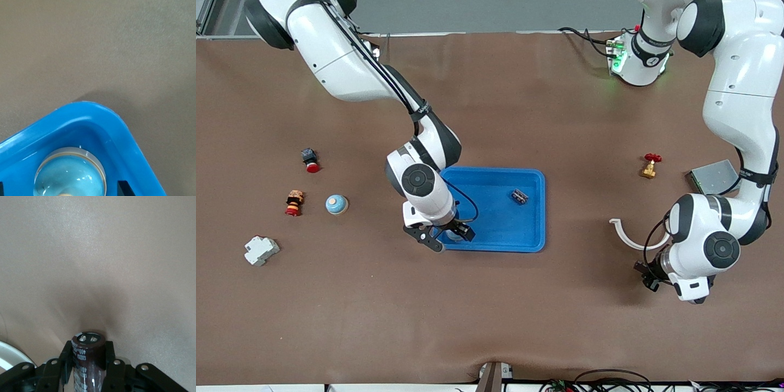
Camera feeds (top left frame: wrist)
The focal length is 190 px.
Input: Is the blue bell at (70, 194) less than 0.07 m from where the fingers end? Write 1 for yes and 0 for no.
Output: 1
